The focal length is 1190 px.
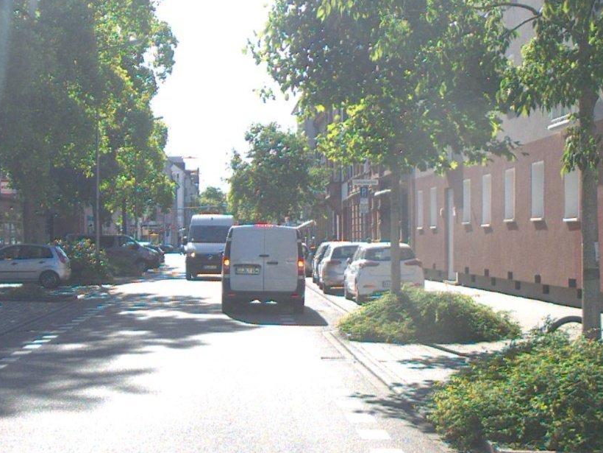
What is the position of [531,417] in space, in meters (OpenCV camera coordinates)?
(1.77, 1.41, 9.23)

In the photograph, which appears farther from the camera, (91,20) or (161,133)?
(161,133)

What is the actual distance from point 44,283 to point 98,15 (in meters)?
8.70

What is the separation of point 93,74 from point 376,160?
23.9 metres

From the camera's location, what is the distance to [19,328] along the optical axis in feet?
76.2

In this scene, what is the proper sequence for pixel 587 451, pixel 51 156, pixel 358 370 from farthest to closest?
pixel 51 156, pixel 358 370, pixel 587 451

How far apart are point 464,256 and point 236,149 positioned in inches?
1290

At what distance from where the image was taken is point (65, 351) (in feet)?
58.5

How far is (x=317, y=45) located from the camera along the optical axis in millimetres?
17916

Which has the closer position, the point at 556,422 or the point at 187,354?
the point at 556,422

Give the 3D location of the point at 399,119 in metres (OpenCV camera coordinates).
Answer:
(1.46, -1.52, 17.88)

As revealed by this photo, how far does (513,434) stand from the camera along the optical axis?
30.3ft

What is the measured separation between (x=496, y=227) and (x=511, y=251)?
6.06ft

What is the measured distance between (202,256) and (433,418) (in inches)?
1444

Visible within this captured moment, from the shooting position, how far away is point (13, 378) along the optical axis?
14.4 metres

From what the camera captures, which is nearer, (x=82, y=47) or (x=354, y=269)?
(x=354, y=269)

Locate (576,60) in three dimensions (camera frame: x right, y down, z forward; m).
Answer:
(2.19, -1.25, 9.52)

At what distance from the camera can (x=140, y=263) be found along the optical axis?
212ft

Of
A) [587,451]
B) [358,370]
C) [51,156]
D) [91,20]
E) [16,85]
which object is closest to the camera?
[587,451]

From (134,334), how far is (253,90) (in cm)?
486

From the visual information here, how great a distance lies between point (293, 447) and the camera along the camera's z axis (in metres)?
9.22

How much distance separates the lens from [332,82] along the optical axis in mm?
18214

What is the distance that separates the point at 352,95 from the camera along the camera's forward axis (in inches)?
705
